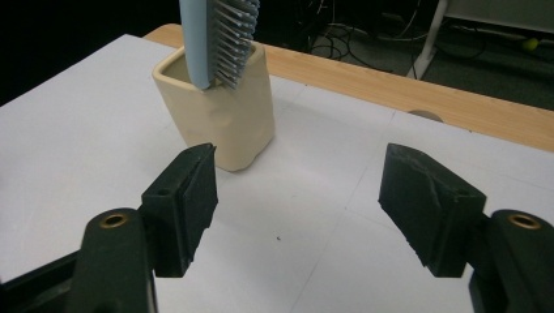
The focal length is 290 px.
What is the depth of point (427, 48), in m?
1.409
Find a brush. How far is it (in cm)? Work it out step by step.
Pixel: (218, 21)
Opposite edges: (186, 44), (250, 44)
Size in pixels = 250 - 186 = 64 px
Real size ≈ 4.1 cm
Depth = focal length · real size / size in pixels = 290 · 4.1 / 64 = 18.6 cm
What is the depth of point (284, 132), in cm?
33.1
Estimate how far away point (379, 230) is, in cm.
24.3
